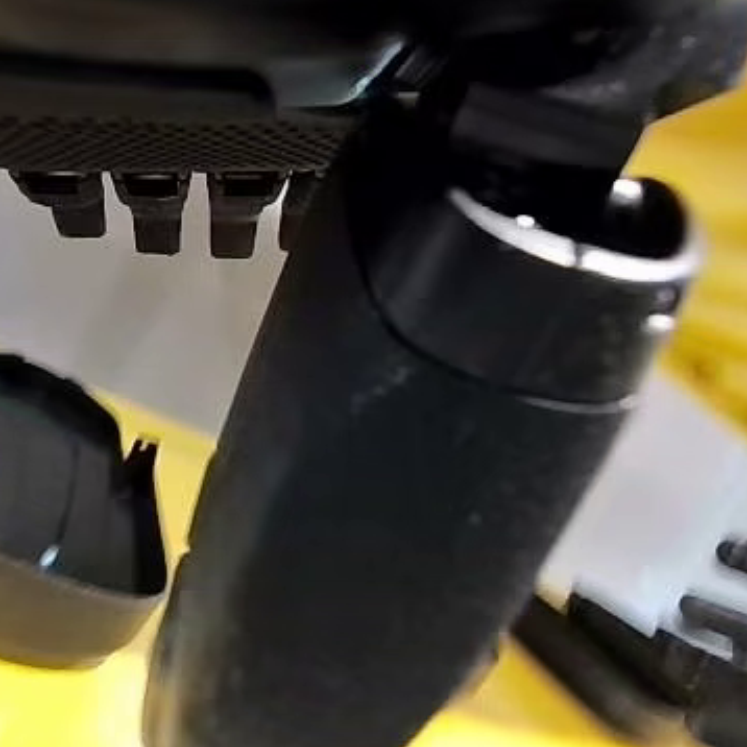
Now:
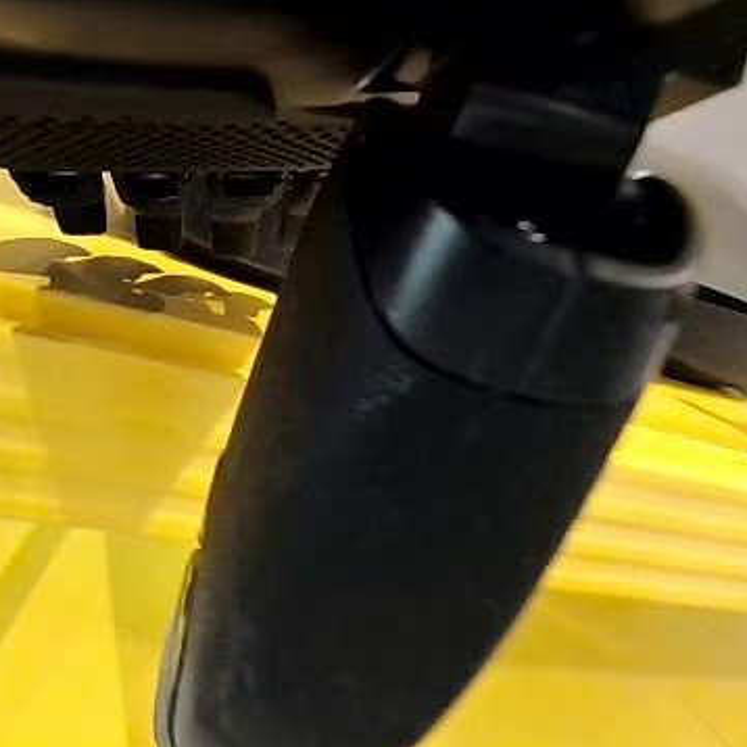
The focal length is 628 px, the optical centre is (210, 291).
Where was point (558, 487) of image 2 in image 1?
on the gripper
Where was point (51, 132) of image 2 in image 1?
on the gripper
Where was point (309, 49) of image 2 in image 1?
on the gripper
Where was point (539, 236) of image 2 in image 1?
on the gripper
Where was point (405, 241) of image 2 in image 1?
on the gripper
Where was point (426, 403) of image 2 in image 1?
on the gripper
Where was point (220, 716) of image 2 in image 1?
on the gripper
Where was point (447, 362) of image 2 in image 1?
on the gripper
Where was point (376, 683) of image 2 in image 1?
on the gripper
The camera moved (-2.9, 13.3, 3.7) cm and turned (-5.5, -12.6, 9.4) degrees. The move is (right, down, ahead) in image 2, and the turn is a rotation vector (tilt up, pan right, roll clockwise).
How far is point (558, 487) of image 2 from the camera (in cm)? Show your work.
Match in image 1: it moves with the camera, so can't triangulate
Depth ~ 6.2 cm
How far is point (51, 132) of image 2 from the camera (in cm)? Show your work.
Match in image 1: it moves with the camera, so can't triangulate
Depth ~ 7.8 cm
